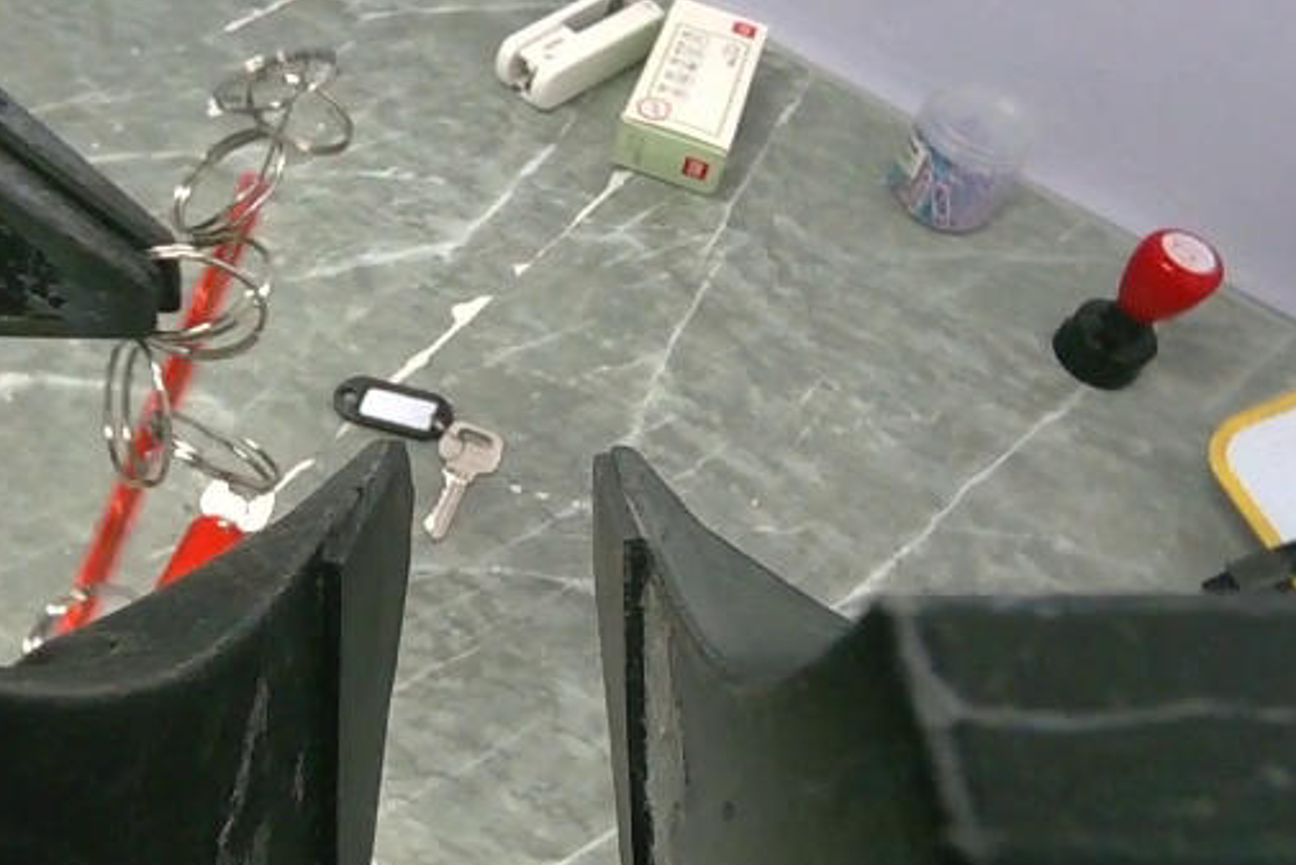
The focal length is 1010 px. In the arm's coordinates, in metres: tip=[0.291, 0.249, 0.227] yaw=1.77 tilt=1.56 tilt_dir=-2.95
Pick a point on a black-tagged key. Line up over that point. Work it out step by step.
Black-tagged key: pixel (386, 406)
Spot straight below the gripper: (448, 827)
Error right in the picture ≈ -0.034 m
Error up in the picture ≈ 0.157 m
Picture right, in the arm's axes = (cos(yaw), sin(yaw)) = (cos(1.77), sin(1.77)) = (-0.198, 0.980)
Picture up, in the arm's axes = (-sin(yaw), cos(yaw)) = (-0.980, -0.198)
Move = error right · picture right + error up · picture up = -0.034 · (-0.198, 0.980) + 0.157 · (-0.980, -0.198) = (-0.147, -0.064) m
Goal = tip + move = (0.291, 0.249) + (-0.147, -0.064) = (0.144, 0.185) m
Distance to move = √((-0.147)² + (-0.064)²) = 0.160 m
Already lined up (within 0.02 m)? 0.160 ≥ 0.02, so no
